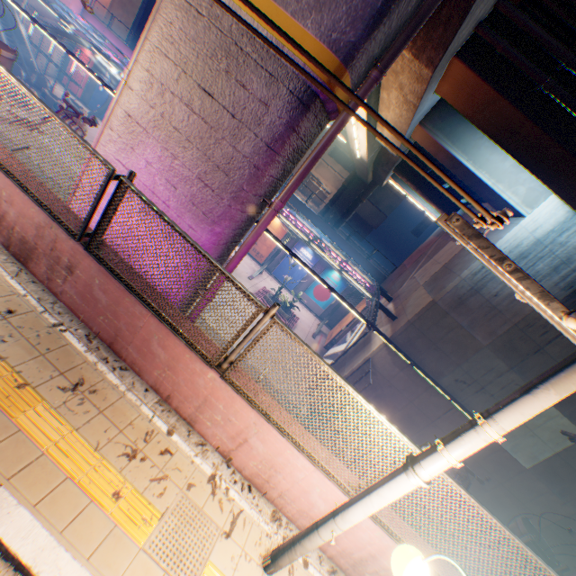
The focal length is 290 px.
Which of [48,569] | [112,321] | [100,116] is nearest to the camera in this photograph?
[48,569]

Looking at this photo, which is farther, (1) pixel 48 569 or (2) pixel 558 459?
(2) pixel 558 459

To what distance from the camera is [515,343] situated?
1299 cm

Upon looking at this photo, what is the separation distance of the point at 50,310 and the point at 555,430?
764 inches

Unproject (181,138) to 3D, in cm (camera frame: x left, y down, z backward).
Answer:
(184, -258, -496)

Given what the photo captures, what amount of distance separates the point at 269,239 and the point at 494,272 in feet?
83.6

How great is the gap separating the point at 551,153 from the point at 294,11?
7371mm

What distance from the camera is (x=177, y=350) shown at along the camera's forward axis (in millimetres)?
3943

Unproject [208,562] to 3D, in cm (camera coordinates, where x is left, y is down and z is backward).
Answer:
(88, 302, -318)

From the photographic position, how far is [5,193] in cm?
411

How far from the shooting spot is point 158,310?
3832mm

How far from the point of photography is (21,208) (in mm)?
4094

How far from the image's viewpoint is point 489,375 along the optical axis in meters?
13.6

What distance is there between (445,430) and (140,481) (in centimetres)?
1586

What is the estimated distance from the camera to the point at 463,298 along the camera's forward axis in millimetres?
13117

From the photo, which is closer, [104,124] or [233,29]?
[233,29]

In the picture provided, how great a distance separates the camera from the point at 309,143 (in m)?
5.40

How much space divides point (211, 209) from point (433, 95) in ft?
29.3

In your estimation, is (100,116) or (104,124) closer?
(104,124)

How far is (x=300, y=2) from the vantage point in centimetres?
402

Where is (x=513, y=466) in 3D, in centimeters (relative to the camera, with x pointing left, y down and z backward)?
(-1117, 885, -1427)

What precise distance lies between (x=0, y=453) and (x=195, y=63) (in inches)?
223

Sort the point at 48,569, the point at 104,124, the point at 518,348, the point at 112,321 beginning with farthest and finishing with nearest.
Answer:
the point at 518,348 > the point at 104,124 > the point at 112,321 > the point at 48,569
